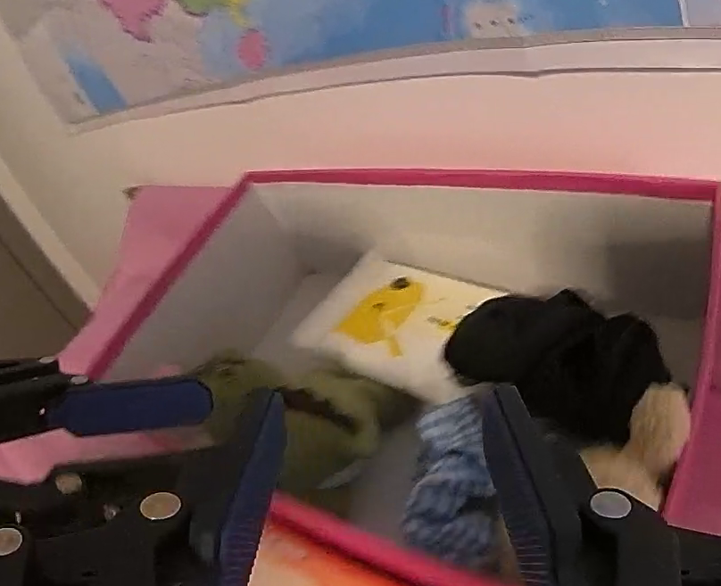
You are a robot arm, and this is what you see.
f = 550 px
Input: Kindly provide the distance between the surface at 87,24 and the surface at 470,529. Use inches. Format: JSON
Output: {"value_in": 21.0}
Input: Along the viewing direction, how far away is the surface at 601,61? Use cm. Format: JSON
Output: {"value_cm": 21.1}
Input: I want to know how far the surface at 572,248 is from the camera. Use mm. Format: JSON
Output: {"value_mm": 252}
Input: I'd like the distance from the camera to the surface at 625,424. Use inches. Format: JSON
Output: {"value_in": 6.4}
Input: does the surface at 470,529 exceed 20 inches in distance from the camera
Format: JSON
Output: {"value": false}
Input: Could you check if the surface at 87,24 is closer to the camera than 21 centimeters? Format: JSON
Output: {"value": false}
